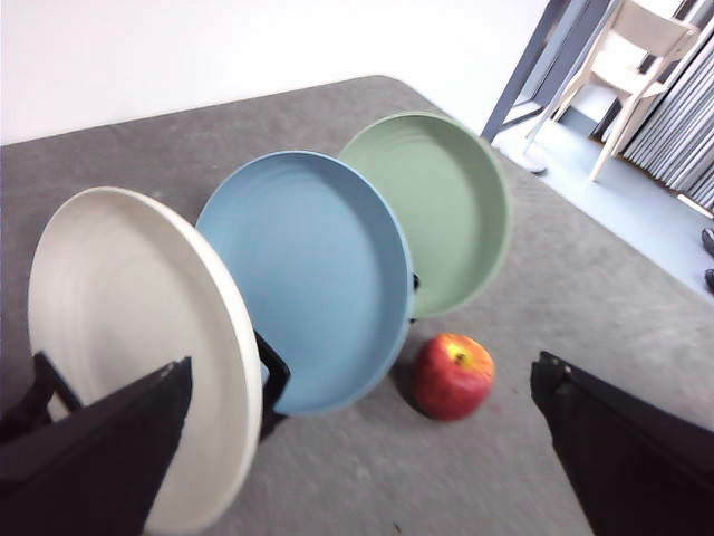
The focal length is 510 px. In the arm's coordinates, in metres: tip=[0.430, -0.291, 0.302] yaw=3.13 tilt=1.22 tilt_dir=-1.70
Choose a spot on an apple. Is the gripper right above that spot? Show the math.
Apple: at (454, 369)
Going straight down, the gripper lands: below the picture
Gap right in the picture ≈ 0.144 m
Gap up in the picture ≈ 0.188 m
Picture right, in the arm's axes = (cos(yaw), sin(yaw)) = (cos(3.13), sin(3.13)) = (-1.000, 0.012)
Picture up, in the arm's axes = (-sin(yaw), cos(yaw)) = (-0.012, -1.000)
Move = gap right × picture right + gap up × picture up = 0.144 × (-1.000, 0.012) + 0.188 × (-0.012, -1.000) = (-0.146, -0.186) m
Goal = tip + move = (0.430, -0.291) + (-0.146, -0.186) = (0.284, -0.477) m
Distance to move = √((-0.146)² + (-0.186)²) = 0.236 m
Lined up (within 0.02 m)? 0.236 ≥ 0.02, so no
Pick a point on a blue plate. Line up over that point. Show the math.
Blue plate: at (310, 245)
Going straight down, the gripper lands: below the picture
Gap right in the picture ≈ 0.001 m
Gap up in the picture ≈ 0.235 m
Picture right, in the arm's axes = (cos(yaw), sin(yaw)) = (cos(3.13), sin(3.13)) = (-1.000, 0.012)
Picture up, in the arm's axes = (-sin(yaw), cos(yaw)) = (-0.012, -1.000)
Move = gap right × picture right + gap up × picture up = 0.001 × (-1.000, 0.012) + 0.235 × (-0.012, -1.000) = (-0.004, -0.235) m
Goal = tip + move = (0.430, -0.291) + (-0.004, -0.235) = (0.426, -0.526) m
Distance to move = √((-0.004)² + (-0.235)²) = 0.235 m
Lined up before the move (within 0.02 m)? 0.235 ≥ 0.02, so no
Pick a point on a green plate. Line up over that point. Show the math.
Green plate: at (437, 175)
Going straight down, the gripper lands: below the picture
Gap right in the picture ≈ 0.114 m
Gap up in the picture ≈ 0.349 m
Picture right, in the arm's axes = (cos(yaw), sin(yaw)) = (cos(3.13), sin(3.13)) = (-1.000, 0.012)
Picture up, in the arm's axes = (-sin(yaw), cos(yaw)) = (-0.012, -1.000)
Move = gap right × picture right + gap up × picture up = 0.114 × (-1.000, 0.012) + 0.349 × (-0.012, -1.000) = (-0.118, -0.348) m
Goal = tip + move = (0.430, -0.291) + (-0.118, -0.348) = (0.312, -0.639) m
Distance to move = √((-0.118)² + (-0.348)²) = 0.367 m
Lined up before the move (within 0.02 m)? 0.367 ≥ 0.02, so no
